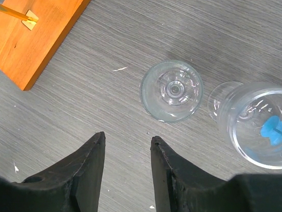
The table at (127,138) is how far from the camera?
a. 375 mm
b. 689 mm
a.
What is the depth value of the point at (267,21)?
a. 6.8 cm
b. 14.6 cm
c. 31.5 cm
c.
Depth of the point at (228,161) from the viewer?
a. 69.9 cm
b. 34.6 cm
b.
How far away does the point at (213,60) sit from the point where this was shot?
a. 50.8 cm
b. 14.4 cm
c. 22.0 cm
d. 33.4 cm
d.
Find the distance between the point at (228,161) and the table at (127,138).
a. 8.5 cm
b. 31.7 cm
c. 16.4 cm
c.
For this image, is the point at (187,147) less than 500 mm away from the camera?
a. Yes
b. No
a.
